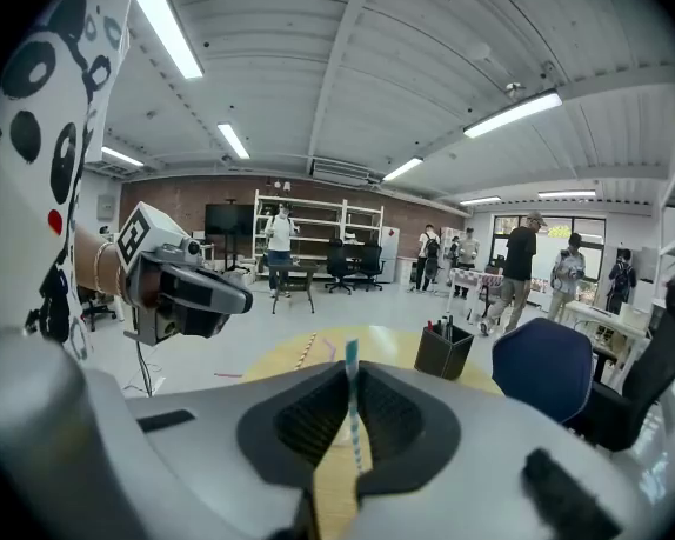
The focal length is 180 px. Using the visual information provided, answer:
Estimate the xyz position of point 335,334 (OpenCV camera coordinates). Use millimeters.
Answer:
(-8, 214, 569)

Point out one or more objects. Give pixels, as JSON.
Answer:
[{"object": "blue-and-white striped straw", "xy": [351, 399]}]

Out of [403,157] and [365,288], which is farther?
[365,288]

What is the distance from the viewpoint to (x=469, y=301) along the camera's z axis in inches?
129.22

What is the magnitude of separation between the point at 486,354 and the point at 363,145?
12.825 feet

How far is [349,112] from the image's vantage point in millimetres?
2127

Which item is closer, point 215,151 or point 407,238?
point 215,151

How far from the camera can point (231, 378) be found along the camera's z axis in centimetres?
117.8

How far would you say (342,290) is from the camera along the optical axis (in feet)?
12.791

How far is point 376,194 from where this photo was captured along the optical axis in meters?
4.812

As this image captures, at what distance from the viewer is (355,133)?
2.677 meters

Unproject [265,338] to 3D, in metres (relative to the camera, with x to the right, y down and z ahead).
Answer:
(-0.797, 0.736, 1.817)

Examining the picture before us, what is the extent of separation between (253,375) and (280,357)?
0.293 feet

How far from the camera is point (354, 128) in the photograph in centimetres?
254.5

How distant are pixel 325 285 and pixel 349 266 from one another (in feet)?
2.465

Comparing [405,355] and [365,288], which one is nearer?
[405,355]

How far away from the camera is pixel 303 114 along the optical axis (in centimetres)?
226.5

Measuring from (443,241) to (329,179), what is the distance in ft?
13.266
